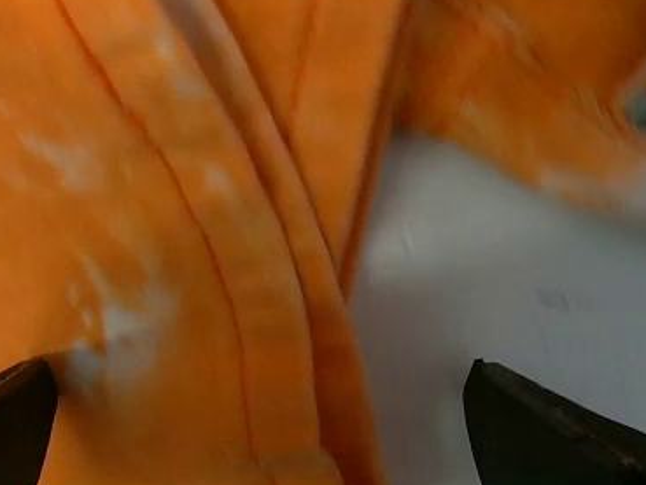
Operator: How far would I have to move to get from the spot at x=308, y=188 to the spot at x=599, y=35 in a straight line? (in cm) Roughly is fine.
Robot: about 6cm
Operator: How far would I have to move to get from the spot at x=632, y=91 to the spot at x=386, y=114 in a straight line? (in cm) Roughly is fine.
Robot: about 4cm
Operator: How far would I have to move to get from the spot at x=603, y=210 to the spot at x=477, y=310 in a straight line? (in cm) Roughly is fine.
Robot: about 3cm
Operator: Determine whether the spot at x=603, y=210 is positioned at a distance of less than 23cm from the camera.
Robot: yes
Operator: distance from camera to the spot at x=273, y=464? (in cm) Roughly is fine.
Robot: about 14cm
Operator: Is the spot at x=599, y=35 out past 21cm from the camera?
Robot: no
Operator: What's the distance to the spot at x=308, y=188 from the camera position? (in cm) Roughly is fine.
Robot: about 13cm
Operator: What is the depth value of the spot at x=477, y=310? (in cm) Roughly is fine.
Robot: about 15cm
